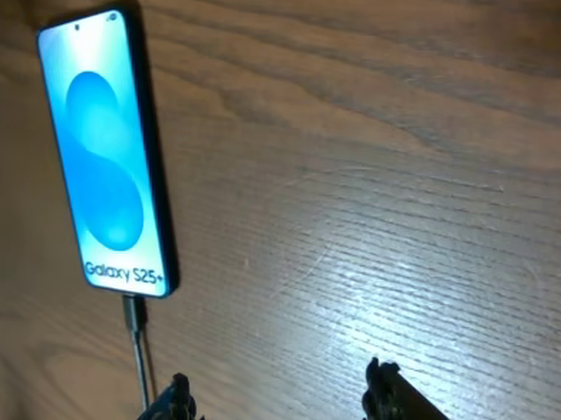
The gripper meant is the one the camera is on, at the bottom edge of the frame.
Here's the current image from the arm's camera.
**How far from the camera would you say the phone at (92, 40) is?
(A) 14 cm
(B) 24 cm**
B

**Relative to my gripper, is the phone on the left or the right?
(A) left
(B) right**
A

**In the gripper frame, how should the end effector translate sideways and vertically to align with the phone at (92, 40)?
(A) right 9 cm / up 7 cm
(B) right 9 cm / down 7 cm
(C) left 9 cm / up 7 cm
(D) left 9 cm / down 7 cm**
C

